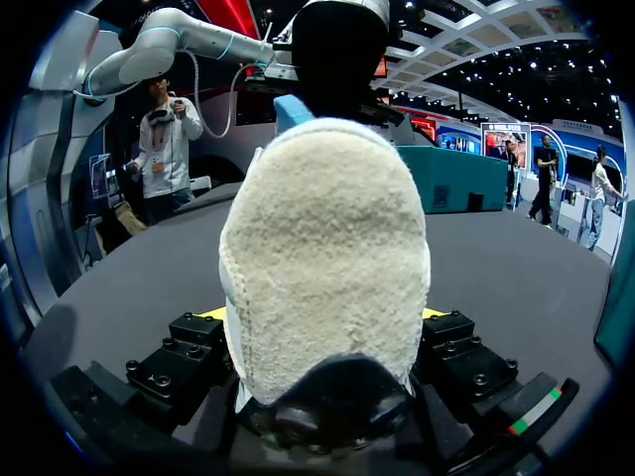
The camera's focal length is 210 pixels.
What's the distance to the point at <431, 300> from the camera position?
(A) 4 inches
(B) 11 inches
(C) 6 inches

C

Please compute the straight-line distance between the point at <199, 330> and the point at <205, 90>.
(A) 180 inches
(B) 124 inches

B

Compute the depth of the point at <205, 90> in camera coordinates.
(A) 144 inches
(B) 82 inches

B

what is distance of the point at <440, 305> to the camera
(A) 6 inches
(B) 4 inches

A

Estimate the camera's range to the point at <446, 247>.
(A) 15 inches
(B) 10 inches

B

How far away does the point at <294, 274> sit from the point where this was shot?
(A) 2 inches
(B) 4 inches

A

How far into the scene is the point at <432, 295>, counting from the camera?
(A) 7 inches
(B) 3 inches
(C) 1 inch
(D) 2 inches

A

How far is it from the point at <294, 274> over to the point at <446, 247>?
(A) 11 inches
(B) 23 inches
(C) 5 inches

A

